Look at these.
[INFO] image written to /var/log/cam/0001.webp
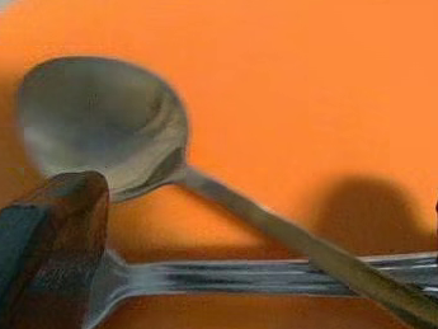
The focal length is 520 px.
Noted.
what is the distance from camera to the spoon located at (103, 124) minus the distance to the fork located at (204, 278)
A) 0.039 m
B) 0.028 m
B)
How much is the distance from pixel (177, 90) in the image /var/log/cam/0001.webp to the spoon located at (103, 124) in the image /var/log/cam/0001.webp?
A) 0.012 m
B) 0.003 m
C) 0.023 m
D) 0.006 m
C)
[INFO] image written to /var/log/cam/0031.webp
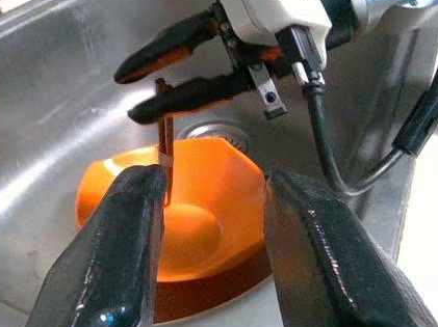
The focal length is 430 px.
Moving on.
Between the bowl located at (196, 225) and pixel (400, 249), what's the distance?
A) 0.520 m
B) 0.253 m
B)
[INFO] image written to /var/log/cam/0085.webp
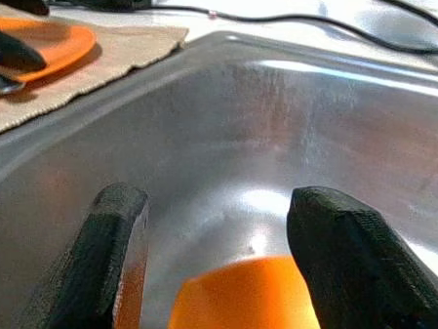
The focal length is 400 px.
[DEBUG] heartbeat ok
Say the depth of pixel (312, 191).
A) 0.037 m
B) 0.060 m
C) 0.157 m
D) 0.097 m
D)
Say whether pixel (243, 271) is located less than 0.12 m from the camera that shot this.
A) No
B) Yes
A)
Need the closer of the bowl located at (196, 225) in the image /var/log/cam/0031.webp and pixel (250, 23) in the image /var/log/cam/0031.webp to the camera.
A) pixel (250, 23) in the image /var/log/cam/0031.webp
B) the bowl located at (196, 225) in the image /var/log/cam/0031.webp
A)
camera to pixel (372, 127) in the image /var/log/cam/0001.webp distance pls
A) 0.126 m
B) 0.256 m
A)
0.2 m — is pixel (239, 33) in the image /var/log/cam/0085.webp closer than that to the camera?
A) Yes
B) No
B)
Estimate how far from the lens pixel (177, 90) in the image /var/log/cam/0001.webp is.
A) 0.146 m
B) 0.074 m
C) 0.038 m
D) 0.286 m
A)
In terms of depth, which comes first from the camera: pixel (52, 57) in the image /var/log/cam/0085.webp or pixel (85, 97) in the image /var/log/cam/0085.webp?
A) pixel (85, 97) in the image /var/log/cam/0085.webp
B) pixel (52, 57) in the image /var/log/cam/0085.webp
A)
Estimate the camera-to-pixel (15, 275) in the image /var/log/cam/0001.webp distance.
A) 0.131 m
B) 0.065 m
B)
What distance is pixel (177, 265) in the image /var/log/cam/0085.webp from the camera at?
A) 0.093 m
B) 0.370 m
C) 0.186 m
B)
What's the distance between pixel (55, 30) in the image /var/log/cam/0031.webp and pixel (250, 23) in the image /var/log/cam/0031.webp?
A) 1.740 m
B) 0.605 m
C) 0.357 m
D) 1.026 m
C)
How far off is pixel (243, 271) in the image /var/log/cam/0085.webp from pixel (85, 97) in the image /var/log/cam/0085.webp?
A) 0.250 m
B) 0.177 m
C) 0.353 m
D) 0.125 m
B)
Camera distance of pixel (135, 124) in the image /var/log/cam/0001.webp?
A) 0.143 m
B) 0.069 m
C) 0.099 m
A)
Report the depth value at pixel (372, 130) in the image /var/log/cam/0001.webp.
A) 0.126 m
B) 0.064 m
A)
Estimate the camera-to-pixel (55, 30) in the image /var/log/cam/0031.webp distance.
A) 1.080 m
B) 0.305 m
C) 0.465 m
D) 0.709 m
C)
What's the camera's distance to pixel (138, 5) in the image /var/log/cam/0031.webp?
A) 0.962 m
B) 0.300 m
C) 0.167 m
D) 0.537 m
D)
